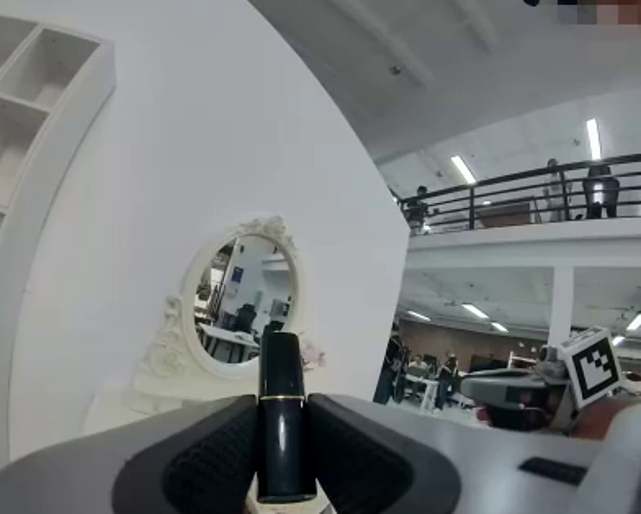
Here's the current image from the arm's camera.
(1) the depth at the black lipstick tube at (283, 421)?
Solution: 0.10 m
(2) Is the point at (435, 239) out past 7 m from the camera?
Solution: No
(3) Compute the depth of the point at (363, 282) in camera coordinates.
Solution: 1.47 m
(4) What is the depth value of the point at (291, 139)?
Solution: 1.19 m
(5) Give the depth of the point at (422, 426) relative to the camera.
Solution: 0.07 m
(6) Please report the distance between the lens and the point at (326, 410).
Solution: 0.09 m
